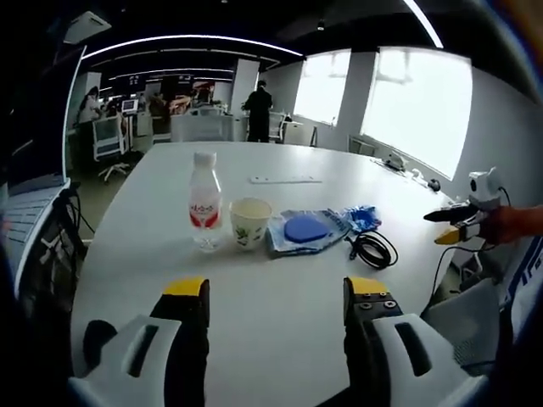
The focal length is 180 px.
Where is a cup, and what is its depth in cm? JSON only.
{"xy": [251, 224], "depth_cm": 28.3}
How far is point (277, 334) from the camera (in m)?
0.191
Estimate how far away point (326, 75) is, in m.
3.203
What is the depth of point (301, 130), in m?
3.508
